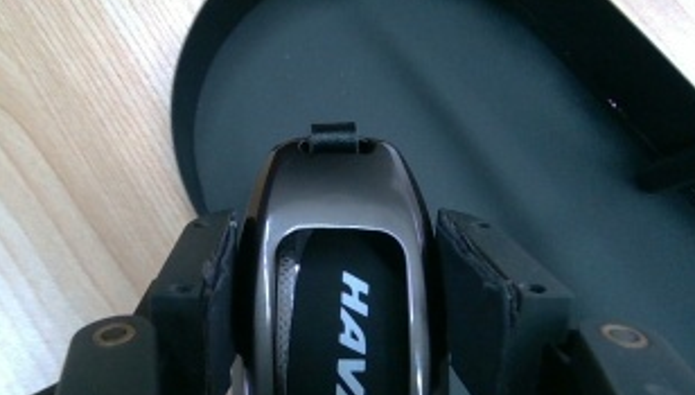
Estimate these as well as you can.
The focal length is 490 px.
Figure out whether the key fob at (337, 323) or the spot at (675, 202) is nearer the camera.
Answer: The key fob at (337, 323)
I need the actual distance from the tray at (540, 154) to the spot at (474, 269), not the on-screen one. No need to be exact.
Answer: 13 cm
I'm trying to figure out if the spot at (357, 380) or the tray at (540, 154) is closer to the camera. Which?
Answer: The spot at (357, 380)
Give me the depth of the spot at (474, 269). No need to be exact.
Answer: 8 cm
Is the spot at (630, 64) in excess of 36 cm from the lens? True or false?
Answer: False
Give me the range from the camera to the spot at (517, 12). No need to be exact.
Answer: 21 cm
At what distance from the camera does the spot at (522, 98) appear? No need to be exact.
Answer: 20 cm
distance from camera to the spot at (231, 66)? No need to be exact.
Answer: 19 cm
